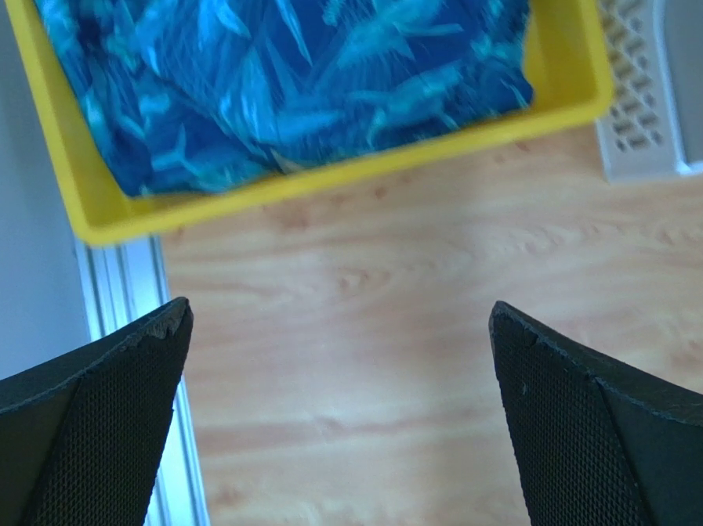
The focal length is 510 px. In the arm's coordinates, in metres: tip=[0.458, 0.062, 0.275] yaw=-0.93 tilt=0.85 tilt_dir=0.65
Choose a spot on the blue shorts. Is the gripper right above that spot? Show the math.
Blue shorts: pixel (305, 56)
Where the gripper would land: (345, 265)
Gap right in the picture: about -0.028 m
Gap up in the picture: about 0.142 m
Picture right, in the arm's axes = (cos(yaw), sin(yaw)) = (cos(-0.93), sin(-0.93)) = (0.598, -0.802)
Picture up, in the arm's axes = (-sin(yaw), cos(yaw)) = (0.802, 0.598)
Move = gap right * picture right + gap up * picture up = -0.028 * (0.598, -0.802) + 0.142 * (0.802, 0.598) = (0.097, 0.107) m
New position = tip + move = (0.458, 0.062) + (0.097, 0.107) = (0.555, 0.169) m
Length of the move = sqrt(0.097^2 + 0.107^2) = 0.144 m
Lined up (within 0.02 m)? 0.144 >= 0.02, so no
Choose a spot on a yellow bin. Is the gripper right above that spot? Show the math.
Yellow bin: pixel (352, 167)
Where the gripper would land: (345, 265)
Gap right in the picture: about 0.004 m
Gap up in the picture: about 0.068 m
Picture right, in the arm's axes = (cos(yaw), sin(yaw)) = (cos(-0.93), sin(-0.93)) = (0.598, -0.802)
Picture up, in the arm's axes = (-sin(yaw), cos(yaw)) = (0.802, 0.598)
Move = gap right * picture right + gap up * picture up = 0.004 * (0.598, -0.802) + 0.068 * (0.802, 0.598) = (0.057, 0.037) m
New position = tip + move = (0.458, 0.062) + (0.057, 0.037) = (0.515, 0.099) m
Length of the move = sqrt(0.057^2 + 0.037^2) = 0.068 m
Lined up (within 0.02 m)? 0.068 >= 0.02, so no
